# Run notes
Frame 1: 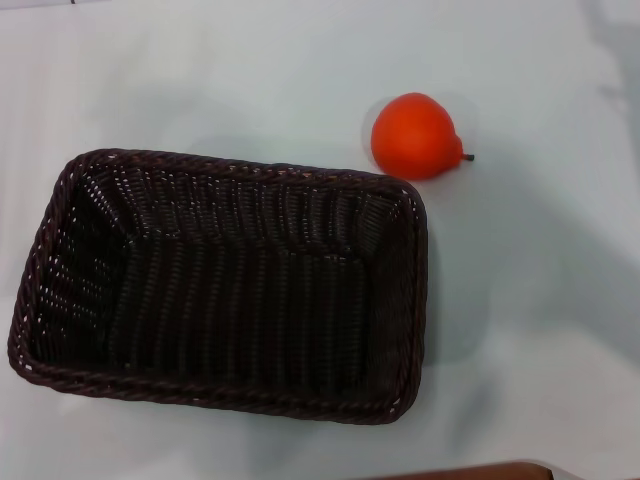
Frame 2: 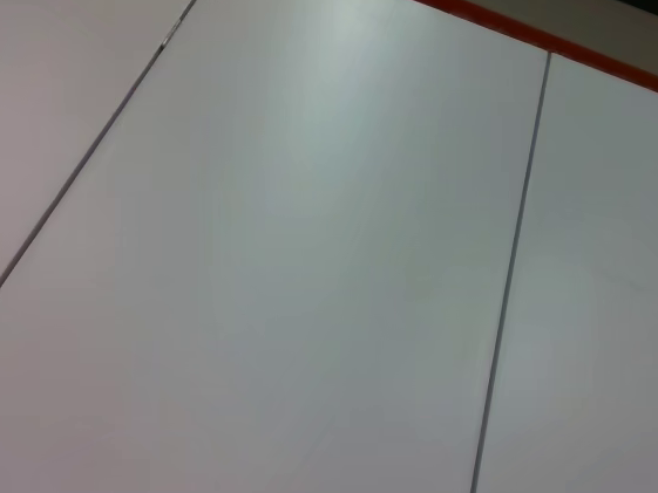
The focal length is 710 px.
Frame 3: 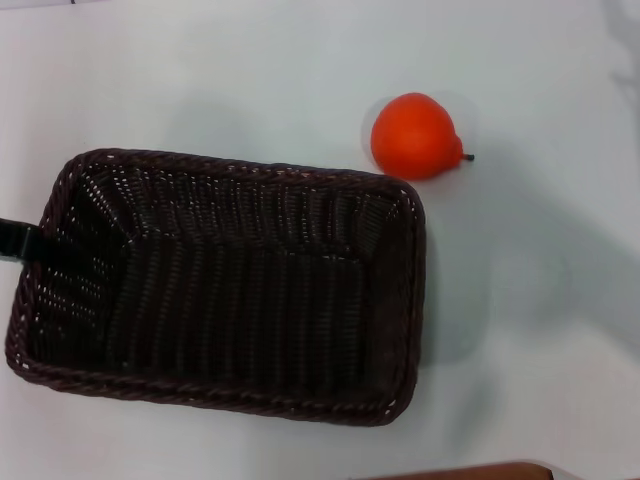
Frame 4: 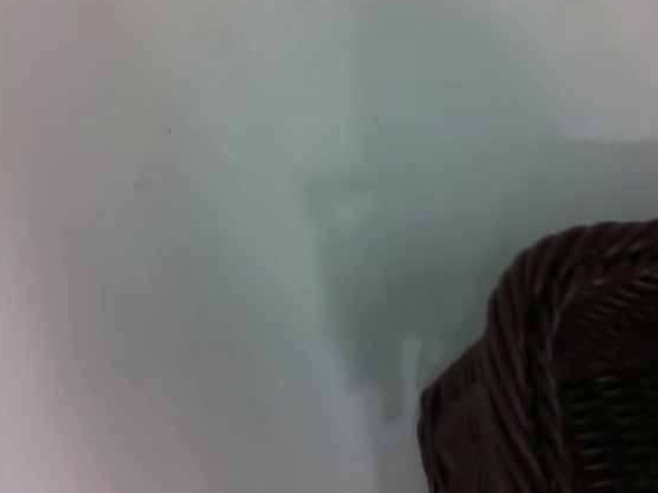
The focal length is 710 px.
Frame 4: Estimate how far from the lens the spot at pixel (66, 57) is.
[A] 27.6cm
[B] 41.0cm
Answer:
[A]
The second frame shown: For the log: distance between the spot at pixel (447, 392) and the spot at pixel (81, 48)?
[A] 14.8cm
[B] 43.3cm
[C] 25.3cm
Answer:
[B]
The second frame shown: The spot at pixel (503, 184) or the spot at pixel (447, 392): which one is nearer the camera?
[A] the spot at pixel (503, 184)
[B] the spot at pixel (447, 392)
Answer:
[B]
